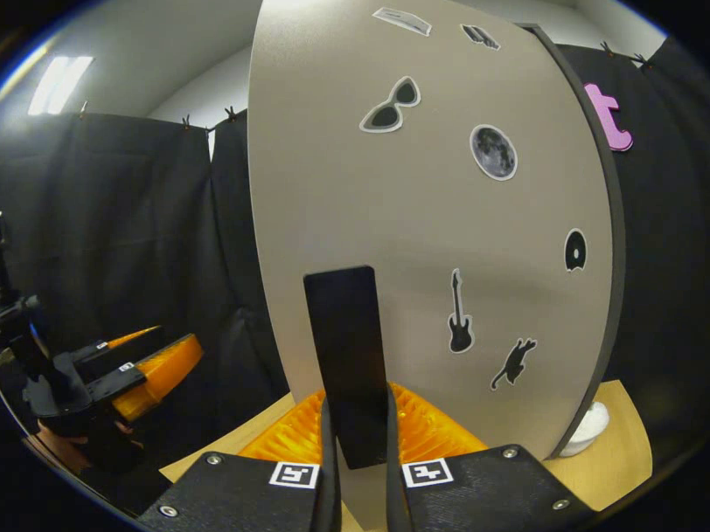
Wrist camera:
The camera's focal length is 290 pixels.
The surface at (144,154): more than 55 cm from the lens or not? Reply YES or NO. YES
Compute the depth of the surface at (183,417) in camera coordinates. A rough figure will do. 87 cm
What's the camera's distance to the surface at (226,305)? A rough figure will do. 97 cm
